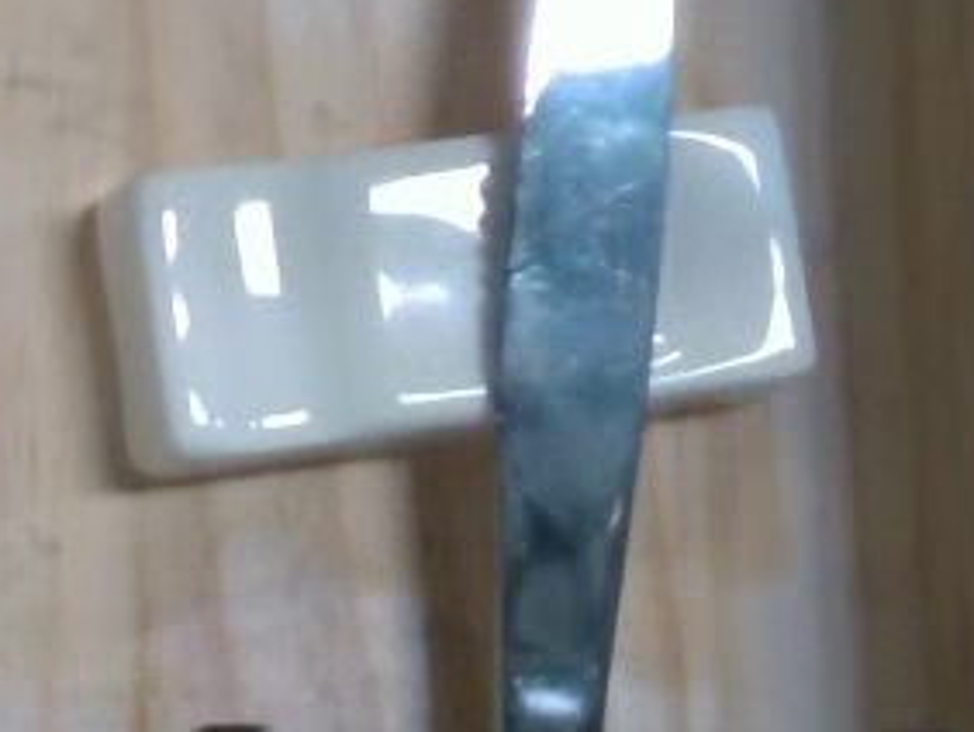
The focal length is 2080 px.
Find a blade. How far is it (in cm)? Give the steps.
Position in the image: (578, 305)
Opposite edges: (494, 392), (645, 406)
Apparent size = sqrt((645 - 494)^2 + (406 - 392)^2) = 152 px
Real size ≈ 1.7 cm
Depth = focal length * real size / apparent size = 2080 * 1.7 / 152 = 23.3 cm
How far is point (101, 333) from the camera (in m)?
0.236
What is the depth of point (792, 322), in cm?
23.4
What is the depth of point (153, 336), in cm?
22.3
